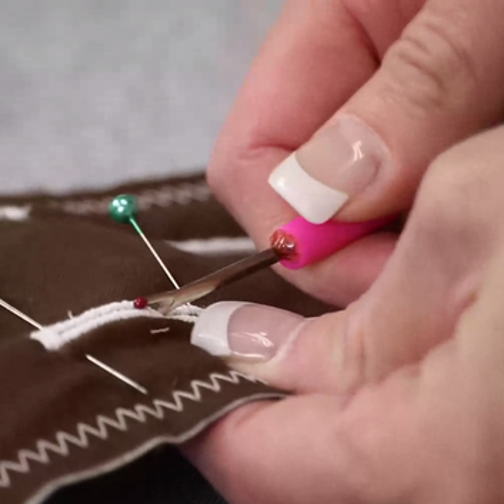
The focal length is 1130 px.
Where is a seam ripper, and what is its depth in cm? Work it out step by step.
Position in the image: (281, 252)
Opposite edges: (142, 306), (390, 217)
Apparent size = sqrt((390 - 142)^2 + (306 - 217)^2) = 263 px
Actual size ≈ 3.7 cm
Distance from the camera = focal length * actual size / apparent size = 1130 * 3.7 / 263 = 15.9 cm
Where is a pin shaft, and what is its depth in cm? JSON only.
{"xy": [87, 356], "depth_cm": 14.5}
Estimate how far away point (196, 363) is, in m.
0.143
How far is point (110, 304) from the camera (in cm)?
15.0
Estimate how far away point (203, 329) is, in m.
0.149
